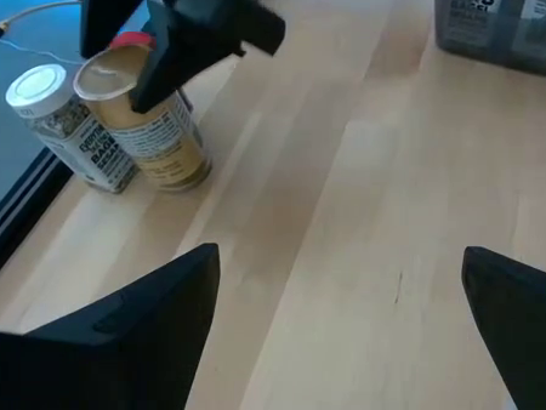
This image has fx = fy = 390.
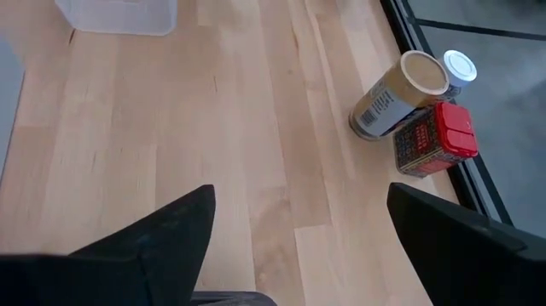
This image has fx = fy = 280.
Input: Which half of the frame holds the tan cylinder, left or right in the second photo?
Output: right
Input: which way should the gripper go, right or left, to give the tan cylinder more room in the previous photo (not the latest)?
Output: right
